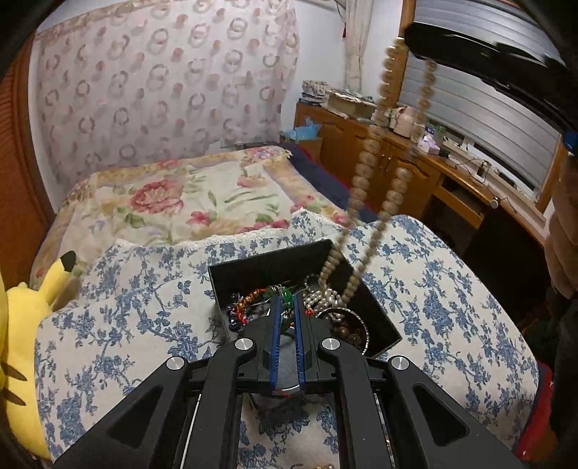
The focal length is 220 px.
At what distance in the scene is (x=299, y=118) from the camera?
6.309 feet

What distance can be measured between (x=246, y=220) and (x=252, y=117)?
146.0cm

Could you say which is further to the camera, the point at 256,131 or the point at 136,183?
the point at 256,131

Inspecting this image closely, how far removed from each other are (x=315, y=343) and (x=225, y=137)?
206.2cm

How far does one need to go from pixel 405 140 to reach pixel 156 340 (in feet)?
5.530

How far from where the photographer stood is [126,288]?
42.3 centimetres

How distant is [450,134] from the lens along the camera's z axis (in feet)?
3.913

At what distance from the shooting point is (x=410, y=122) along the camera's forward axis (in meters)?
1.245

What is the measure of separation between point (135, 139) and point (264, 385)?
1993 mm

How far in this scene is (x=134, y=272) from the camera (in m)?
0.452

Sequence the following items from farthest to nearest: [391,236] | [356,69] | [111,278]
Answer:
[356,69], [111,278], [391,236]

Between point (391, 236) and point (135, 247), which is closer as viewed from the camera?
point (391, 236)

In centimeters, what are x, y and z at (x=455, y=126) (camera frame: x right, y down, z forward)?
(122.7, -87.6, 110.7)

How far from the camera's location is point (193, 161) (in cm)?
108.4

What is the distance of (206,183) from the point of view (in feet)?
3.093

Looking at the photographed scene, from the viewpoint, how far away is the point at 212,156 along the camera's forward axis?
1156mm

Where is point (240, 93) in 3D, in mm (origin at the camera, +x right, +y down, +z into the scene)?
(-415, -1306, 1551)

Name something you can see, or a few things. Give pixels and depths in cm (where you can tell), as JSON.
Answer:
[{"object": "long beige bead necklace", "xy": [365, 170]}, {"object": "wooden dresser", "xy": [397, 155], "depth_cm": 121.8}, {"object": "floral blanket", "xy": [188, 195], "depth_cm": 86.1}, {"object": "yellow plush toy", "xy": [25, 346]}, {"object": "black open box", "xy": [253, 269], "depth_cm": 20.9}]
